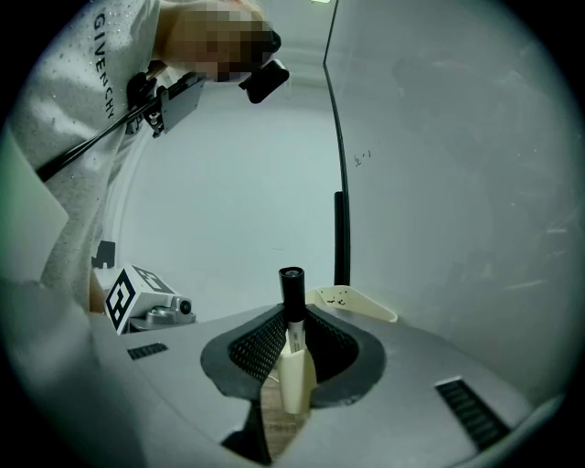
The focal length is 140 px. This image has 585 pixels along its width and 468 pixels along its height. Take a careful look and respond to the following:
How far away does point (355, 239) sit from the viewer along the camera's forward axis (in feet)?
0.663

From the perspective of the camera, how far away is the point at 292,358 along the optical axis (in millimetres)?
81

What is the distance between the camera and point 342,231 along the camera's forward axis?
236mm

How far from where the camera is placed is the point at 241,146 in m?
1.294

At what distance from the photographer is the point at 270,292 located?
117.2cm

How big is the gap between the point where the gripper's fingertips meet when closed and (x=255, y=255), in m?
1.147

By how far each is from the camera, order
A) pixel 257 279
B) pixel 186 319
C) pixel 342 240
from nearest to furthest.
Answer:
pixel 186 319 → pixel 342 240 → pixel 257 279

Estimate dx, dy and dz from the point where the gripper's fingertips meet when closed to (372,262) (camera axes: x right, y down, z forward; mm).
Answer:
(105, -16, 48)

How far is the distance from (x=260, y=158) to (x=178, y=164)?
98.8 cm

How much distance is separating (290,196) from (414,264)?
4.090ft

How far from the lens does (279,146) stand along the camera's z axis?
1.325 meters

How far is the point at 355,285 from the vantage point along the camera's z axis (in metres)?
0.190

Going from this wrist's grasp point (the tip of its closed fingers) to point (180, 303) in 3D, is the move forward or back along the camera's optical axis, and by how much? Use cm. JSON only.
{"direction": "forward", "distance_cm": 3.4}

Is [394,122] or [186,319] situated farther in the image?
[186,319]

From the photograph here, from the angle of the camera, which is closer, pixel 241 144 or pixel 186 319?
pixel 186 319

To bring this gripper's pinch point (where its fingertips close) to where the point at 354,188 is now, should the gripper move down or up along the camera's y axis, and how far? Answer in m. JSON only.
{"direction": "up", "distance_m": 0.125}

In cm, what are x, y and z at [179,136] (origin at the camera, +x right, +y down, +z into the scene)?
(-145.2, -124.1, 125.4)

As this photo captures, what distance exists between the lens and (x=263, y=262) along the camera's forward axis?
3.924ft

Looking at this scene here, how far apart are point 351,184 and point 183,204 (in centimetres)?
157.2

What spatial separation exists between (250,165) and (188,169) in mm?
720

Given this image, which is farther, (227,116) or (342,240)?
(227,116)

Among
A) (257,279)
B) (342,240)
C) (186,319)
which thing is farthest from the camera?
(257,279)

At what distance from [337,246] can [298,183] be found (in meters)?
1.169

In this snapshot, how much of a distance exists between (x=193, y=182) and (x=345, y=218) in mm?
1584

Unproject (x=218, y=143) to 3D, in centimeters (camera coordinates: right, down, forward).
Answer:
(-82.9, -101.4, 128.0)

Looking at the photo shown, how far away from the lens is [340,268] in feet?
0.758

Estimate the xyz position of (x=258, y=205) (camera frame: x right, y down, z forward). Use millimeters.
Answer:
(-320, -260, 1243)
